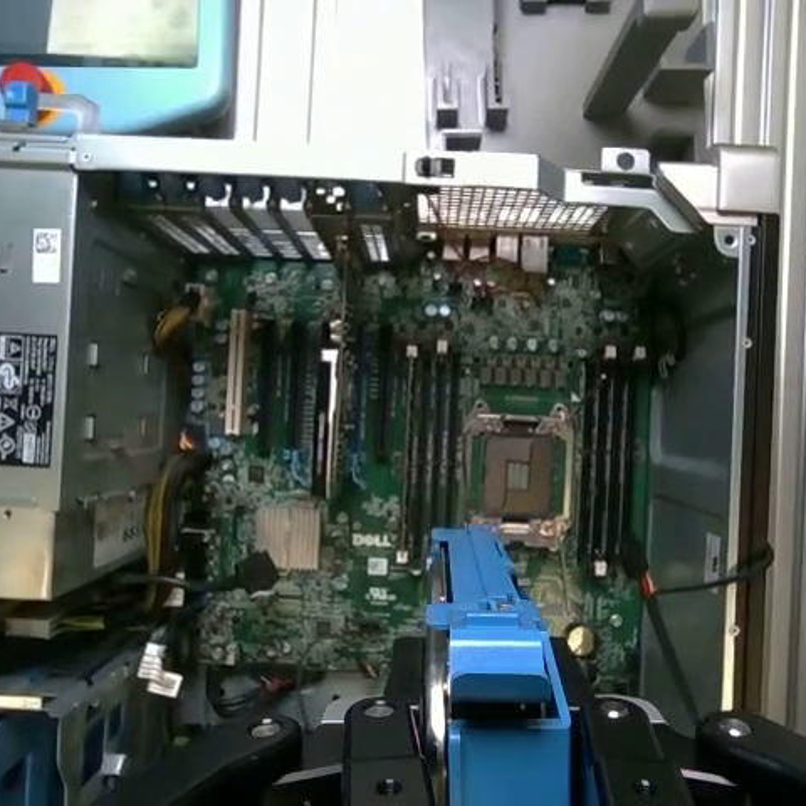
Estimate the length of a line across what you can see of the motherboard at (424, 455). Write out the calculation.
Physical size ≈ 30.6 cm
Edges: (207, 445), (644, 467)
Apparent size = sqrt((644 - 207)^2 + (467 - 445)^2) = 438 px
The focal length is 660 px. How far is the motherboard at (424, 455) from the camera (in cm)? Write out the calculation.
Depth = focal length * physical size / apparent size = 660 * 30.6 / 438 = 46.1 cm
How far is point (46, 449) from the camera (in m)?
0.316
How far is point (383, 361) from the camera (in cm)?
46.1
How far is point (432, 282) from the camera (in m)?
0.465
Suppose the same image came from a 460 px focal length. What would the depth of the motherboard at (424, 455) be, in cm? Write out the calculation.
Depth = focal length * physical size / apparent size = 460 * 30.6 / 438 = 32.1 cm
